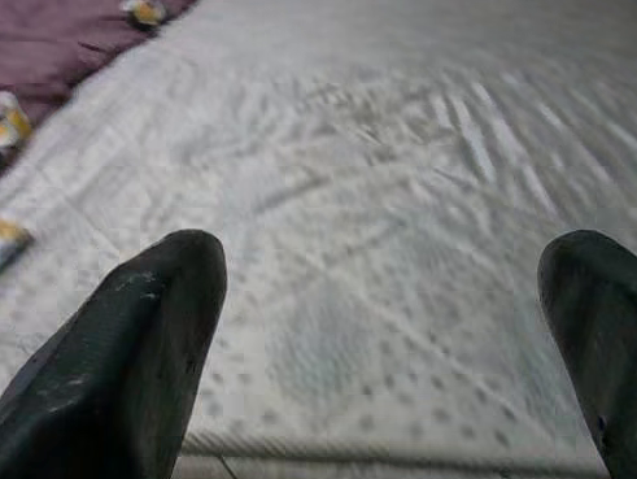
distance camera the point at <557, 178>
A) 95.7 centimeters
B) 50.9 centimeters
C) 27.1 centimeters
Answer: B) 50.9 centimeters
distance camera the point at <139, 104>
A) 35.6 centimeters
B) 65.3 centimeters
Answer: B) 65.3 centimeters
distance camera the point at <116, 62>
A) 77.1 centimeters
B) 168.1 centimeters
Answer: A) 77.1 centimeters
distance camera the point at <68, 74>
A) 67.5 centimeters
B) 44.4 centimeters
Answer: A) 67.5 centimeters
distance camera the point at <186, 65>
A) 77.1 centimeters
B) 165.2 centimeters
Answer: A) 77.1 centimeters
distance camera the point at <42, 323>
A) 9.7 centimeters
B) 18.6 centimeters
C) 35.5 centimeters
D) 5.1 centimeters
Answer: C) 35.5 centimeters
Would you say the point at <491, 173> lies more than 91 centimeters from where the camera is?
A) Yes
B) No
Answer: B) No
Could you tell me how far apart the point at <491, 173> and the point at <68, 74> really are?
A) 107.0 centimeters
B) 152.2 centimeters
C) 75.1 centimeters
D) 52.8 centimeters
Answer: D) 52.8 centimeters
